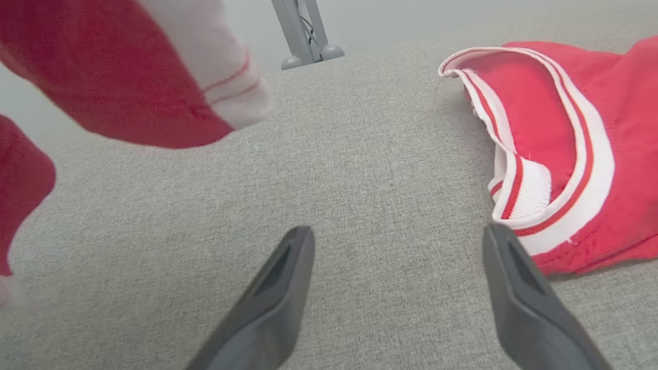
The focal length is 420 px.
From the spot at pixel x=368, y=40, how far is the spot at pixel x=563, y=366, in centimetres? About 75.7 cm, straight-line.
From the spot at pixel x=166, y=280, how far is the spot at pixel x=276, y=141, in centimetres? About 12.3 cm, straight-line.
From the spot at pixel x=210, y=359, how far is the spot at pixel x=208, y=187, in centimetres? About 22.8 cm, straight-line.
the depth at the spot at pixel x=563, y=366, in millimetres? 64 mm, roughly.
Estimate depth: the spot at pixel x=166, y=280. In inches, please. It's 9.3 in away.
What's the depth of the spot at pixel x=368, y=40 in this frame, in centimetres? The depth is 76.2 cm.
